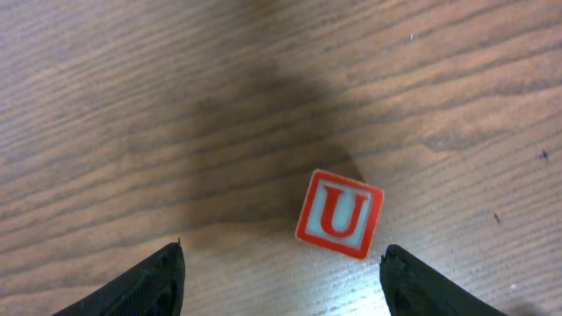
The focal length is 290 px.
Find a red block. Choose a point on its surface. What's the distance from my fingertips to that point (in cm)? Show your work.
Where the fingertips would meet: at (280, 259), depth ~ 9.5 cm
Red block: at (342, 206), depth ~ 11.6 cm
Ahead = object depth - fingertip depth = 11.6 - 9.5 = 2.1 cm
Right of the fingertips ~ 2.5 cm
Down from the fingertips ~ -1.4 cm
Total distance = sqrt(ahead**2 + right**2 + down**2) = sqrt(2.1**2 + 2.5**2 + (-1.4)**2) = 3.6 cm
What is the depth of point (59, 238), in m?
0.163
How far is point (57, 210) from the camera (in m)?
0.165
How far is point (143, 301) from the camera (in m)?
0.071
